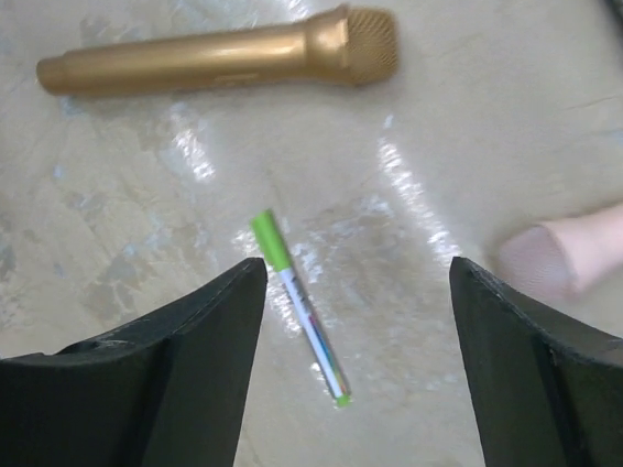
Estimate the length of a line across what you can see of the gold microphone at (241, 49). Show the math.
Actual size ≈ 22.4 cm
Edges: (52, 57), (397, 43)
Size in pixels = √((397 - 52)² + (57 - 43)²) = 345 px
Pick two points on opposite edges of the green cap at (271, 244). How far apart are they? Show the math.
Actual size ≈ 4.1 cm
Edges: (259, 214), (282, 269)
Size in pixels = √((282 - 259)² + (269 - 214)²) = 60 px
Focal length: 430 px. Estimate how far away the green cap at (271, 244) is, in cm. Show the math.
Distance from the camera = focal length · actual size / size in pixels = 430 · 4.1 / 60 = 29.4 cm
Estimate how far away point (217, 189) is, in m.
0.30
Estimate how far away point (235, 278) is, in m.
0.12
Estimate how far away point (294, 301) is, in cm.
29.8
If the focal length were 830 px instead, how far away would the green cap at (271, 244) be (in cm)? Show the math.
Distance from the camera = focal length · actual size / size in pixels = 830 · 4.1 / 60 = 56.7 cm
